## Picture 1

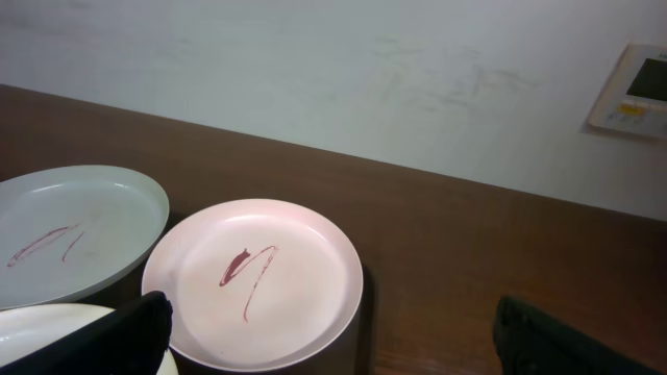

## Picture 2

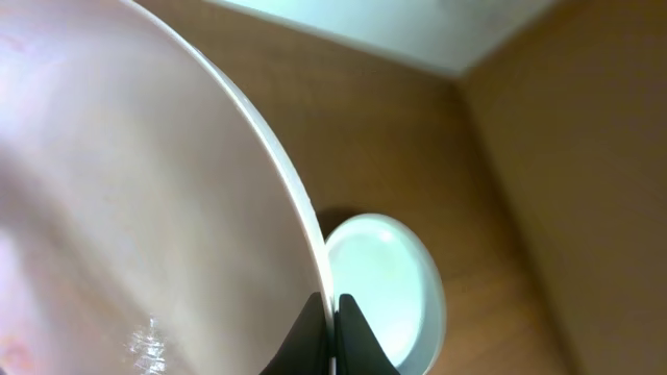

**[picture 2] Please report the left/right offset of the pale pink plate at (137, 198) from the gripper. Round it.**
The lateral move that lines the hand up with the pale pink plate at (137, 198) is 7 cm left.

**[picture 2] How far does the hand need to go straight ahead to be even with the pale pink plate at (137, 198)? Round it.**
Depth-wise, along the approach, the pale pink plate at (137, 198) lies in front of the fingers by 3 cm.

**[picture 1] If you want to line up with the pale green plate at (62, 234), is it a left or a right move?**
Relative to the gripper, the pale green plate at (62, 234) is on the left.

